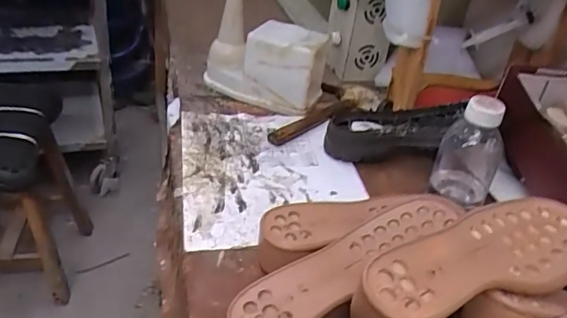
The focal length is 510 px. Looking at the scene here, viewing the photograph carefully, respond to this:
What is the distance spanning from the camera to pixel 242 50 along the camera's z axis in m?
0.875

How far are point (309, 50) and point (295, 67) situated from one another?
1.72 inches

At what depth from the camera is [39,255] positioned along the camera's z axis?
127.2 centimetres

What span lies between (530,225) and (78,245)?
4.619ft

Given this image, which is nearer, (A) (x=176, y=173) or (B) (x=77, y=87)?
(A) (x=176, y=173)

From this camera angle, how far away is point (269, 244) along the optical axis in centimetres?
51.3

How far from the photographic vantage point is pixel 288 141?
75.9 centimetres

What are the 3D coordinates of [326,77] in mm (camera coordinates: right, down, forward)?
(88, -165, 1033)

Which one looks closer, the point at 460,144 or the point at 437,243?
the point at 437,243

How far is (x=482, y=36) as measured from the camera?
832 mm

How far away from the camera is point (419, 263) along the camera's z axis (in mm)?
388

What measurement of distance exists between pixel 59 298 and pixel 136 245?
316 mm

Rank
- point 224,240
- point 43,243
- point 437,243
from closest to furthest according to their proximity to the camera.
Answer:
point 437,243 < point 224,240 < point 43,243

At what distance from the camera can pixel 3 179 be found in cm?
103.0

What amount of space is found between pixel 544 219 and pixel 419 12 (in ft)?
1.251

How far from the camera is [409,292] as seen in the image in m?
0.370

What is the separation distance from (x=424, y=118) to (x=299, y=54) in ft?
0.735

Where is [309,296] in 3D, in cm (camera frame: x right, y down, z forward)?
(2.3, 12.0, 44.1)

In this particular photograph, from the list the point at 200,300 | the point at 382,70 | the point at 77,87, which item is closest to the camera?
the point at 200,300

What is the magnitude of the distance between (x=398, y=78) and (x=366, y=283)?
1.792 feet

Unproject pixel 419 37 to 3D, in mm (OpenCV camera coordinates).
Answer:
(205, -183, 761)

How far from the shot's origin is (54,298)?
1.291m
